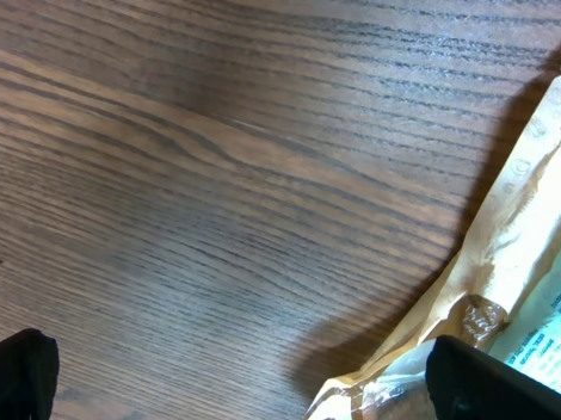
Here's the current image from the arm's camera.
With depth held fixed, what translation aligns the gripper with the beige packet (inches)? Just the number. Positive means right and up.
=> 4.2, 1.1
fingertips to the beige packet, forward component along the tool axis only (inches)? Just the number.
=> 1.9
